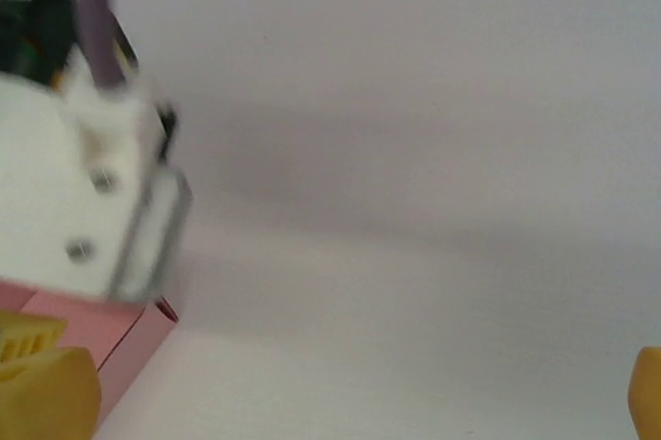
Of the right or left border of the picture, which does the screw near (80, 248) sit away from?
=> Right
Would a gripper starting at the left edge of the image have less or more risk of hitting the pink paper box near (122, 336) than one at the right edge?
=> More
